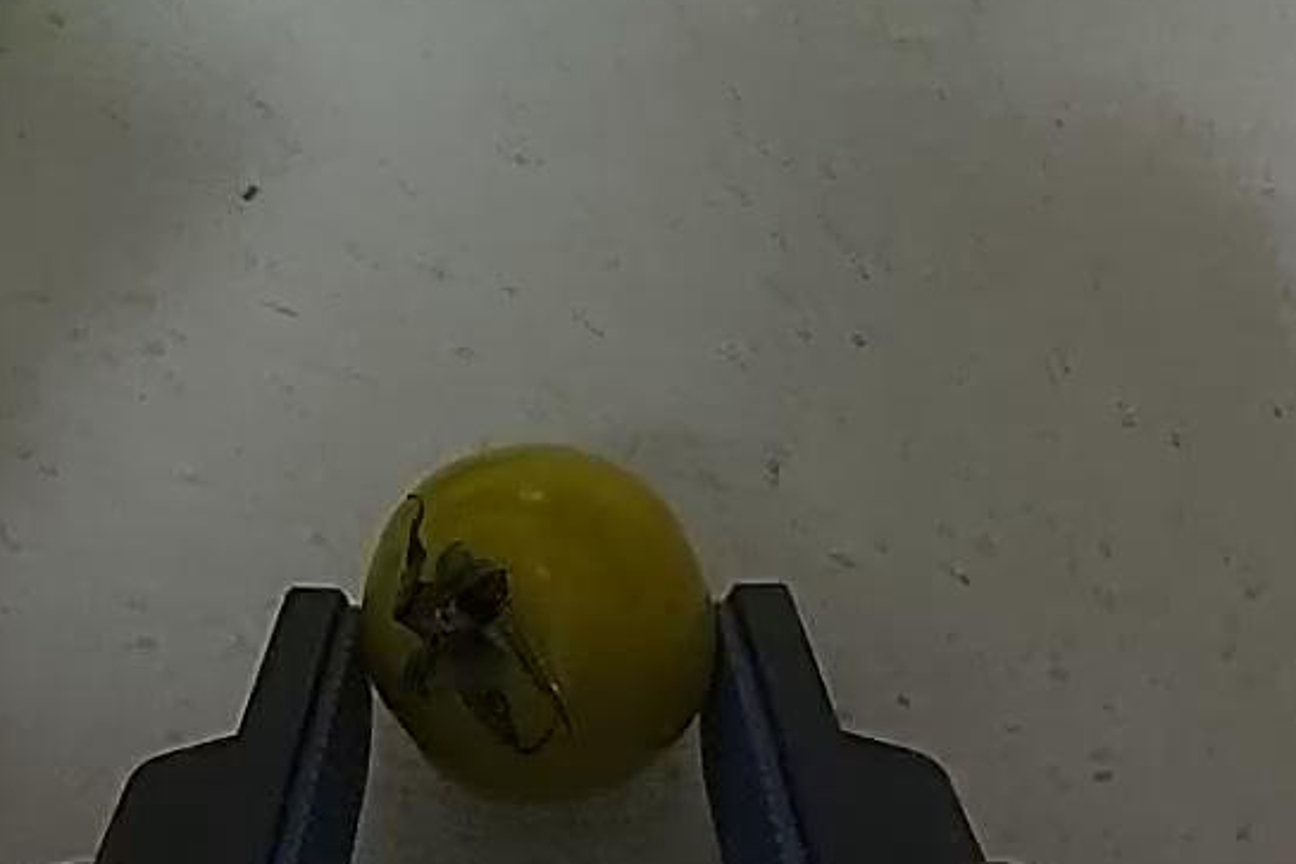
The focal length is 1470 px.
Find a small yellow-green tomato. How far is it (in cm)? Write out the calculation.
Pixel: (544, 622)
Endpoints: (447, 463), (627, 782)
Size in the image = √((627 - 447)² + (782 - 463)²) = 366 px
Real size ≈ 2.9 cm
Depth = focal length × real size / size in the image = 1470 × 2.9 / 366 = 11.6 cm
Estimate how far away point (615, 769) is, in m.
0.109
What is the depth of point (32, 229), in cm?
17.7
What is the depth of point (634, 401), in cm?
15.4
